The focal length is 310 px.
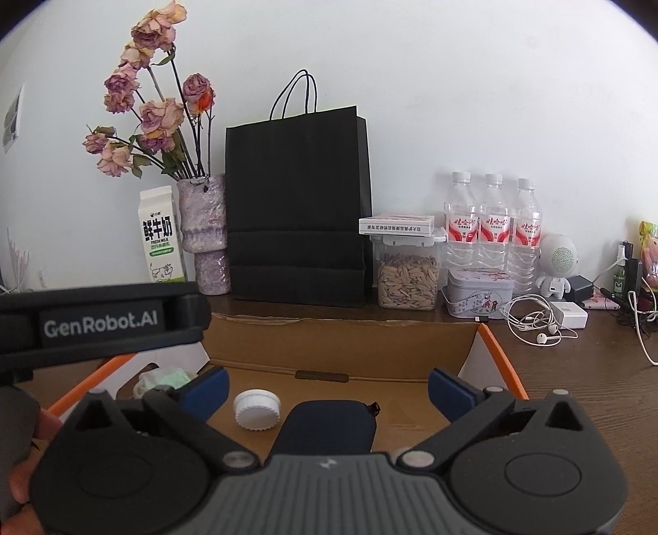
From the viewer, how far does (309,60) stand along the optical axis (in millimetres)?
476

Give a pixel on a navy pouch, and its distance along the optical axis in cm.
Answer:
(329,427), 20.3 cm

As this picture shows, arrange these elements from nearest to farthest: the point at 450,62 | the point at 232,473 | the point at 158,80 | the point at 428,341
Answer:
1. the point at 232,473
2. the point at 428,341
3. the point at 450,62
4. the point at 158,80

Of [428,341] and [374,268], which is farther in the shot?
[374,268]

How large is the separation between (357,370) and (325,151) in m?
0.331

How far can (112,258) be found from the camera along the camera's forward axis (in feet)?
2.637

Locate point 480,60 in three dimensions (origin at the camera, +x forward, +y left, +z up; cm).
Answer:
(39.2, -28.4, 44.5)

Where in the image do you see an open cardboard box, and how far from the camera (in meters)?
(341, 342), 0.305 meters

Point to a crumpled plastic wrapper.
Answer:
(164, 378)

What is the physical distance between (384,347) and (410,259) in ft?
0.680

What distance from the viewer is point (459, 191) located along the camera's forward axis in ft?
1.571

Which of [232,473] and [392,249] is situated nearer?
[232,473]

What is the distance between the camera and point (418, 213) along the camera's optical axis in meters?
0.541

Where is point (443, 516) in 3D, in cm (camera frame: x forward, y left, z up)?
(3.9, -1.9, -3.7)

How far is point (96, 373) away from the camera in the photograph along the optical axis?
199mm

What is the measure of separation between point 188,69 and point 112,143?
0.295m

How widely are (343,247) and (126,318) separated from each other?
0.423m

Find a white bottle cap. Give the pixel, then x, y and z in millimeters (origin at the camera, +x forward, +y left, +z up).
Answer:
(257, 410), at (231, 58, -91)

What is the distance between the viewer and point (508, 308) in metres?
0.430

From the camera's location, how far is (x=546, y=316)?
391 millimetres

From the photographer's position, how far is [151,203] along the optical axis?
1.638 feet
